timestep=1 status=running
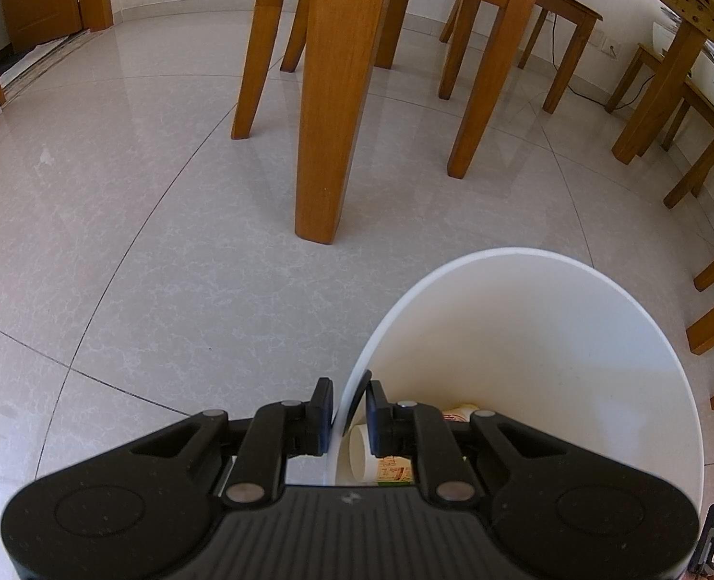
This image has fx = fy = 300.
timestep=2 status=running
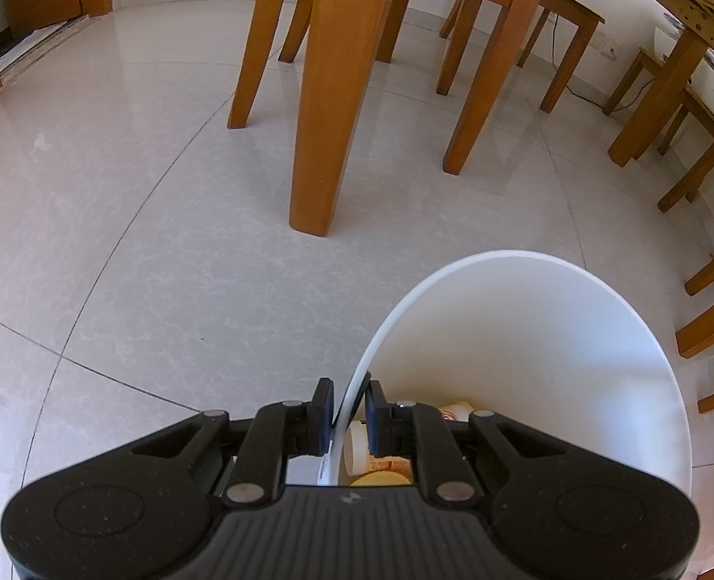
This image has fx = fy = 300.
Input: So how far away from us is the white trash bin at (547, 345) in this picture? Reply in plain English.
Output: I'd estimate 171 millimetres.
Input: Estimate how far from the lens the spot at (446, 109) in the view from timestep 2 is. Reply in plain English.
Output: It's roughly 672 millimetres from the lens.
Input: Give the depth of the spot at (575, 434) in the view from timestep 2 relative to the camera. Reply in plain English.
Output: Around 163 millimetres.
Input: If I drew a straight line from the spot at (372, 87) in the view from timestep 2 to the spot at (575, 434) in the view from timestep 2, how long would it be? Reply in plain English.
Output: Around 828 millimetres, point to point.
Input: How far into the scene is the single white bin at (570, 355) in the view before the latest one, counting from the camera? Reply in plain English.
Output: The single white bin at (570, 355) in the view before the latest one sits about 162 millimetres away.
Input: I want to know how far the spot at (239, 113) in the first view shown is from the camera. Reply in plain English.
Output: Depth: 494 millimetres.
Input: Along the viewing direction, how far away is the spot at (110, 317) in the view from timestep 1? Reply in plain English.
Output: Roughly 322 millimetres from the viewpoint.
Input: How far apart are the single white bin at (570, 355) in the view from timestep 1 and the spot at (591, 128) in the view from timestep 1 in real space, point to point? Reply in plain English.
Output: I get 1355 millimetres.
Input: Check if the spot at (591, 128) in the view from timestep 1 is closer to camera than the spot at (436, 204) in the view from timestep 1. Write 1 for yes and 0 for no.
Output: 0
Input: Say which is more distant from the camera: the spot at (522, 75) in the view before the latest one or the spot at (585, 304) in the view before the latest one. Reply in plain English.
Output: the spot at (522, 75) in the view before the latest one
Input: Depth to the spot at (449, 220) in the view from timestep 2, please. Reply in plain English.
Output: The spot at (449, 220) in the view from timestep 2 sits about 471 millimetres away.
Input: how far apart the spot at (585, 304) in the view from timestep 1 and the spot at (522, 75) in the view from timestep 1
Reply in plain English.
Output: Roughly 1572 millimetres in a straight line.
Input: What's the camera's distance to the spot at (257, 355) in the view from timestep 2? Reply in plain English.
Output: Roughly 330 millimetres.
